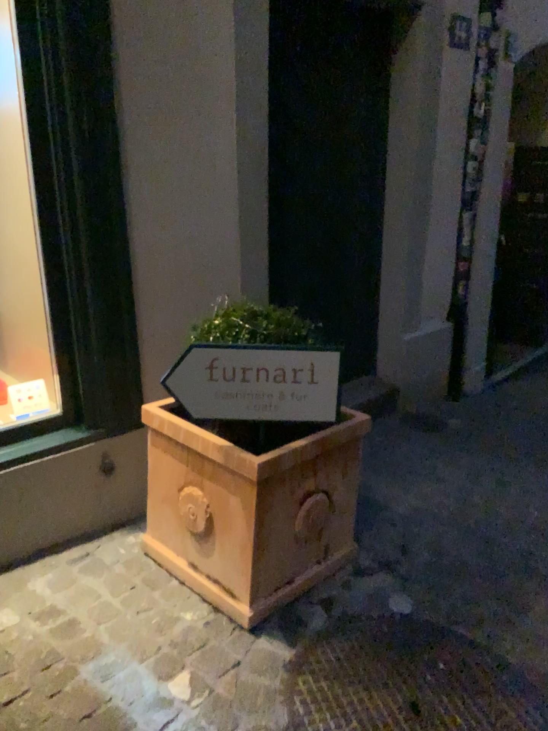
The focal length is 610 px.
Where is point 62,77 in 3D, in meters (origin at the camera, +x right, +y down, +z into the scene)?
(-0.66, -0.88, 1.92)

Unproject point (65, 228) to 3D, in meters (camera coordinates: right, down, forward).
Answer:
(-0.70, -0.44, 2.06)

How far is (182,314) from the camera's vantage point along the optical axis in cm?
245

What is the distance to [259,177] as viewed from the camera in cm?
260

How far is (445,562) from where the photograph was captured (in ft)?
7.29

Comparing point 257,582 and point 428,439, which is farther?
point 428,439

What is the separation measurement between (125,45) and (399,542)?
2020mm

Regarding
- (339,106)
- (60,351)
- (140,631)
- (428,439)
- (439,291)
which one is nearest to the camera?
(140,631)

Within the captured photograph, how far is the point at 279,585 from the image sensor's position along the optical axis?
6.41 ft

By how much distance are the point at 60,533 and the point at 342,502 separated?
1.03m

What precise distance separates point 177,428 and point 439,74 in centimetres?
251

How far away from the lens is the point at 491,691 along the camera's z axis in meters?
1.66

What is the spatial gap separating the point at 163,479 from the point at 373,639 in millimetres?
839

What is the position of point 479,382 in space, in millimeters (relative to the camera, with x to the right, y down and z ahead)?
(1452, 177, 4289)

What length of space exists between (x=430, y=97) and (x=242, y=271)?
1.55 meters

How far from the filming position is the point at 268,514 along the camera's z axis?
184 cm

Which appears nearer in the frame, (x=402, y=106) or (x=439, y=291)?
(x=402, y=106)

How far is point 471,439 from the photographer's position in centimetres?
338

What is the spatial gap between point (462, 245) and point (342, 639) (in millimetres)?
2737

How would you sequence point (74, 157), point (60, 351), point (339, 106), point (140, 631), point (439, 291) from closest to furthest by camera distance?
point (140, 631) < point (74, 157) < point (60, 351) < point (339, 106) < point (439, 291)

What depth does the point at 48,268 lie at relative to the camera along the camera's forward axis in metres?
2.10

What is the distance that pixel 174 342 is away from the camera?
2.44 metres

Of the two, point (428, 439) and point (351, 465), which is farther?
point (428, 439)
